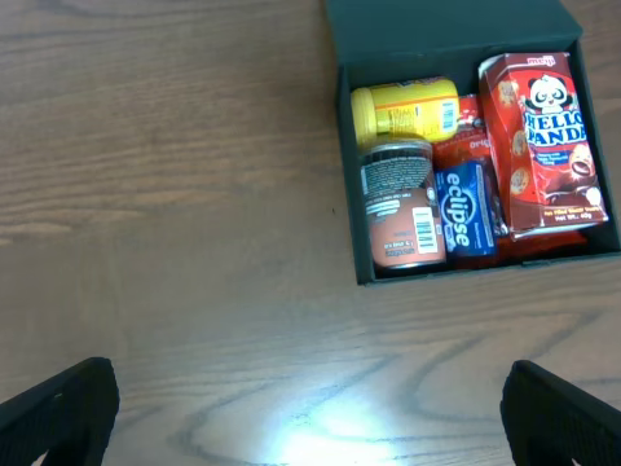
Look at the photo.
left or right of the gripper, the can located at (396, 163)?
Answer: Right, that's it.
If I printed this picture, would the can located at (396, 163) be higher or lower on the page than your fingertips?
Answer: In the picture, the can located at (396, 163) appears higher than the fingertips.
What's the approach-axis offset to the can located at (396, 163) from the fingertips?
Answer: Close to 25.9 cm.
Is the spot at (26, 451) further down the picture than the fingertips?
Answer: Yes.
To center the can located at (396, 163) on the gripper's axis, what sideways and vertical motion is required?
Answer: It's 7.4 cm to the right and 2.7 cm down in the gripper's frame.
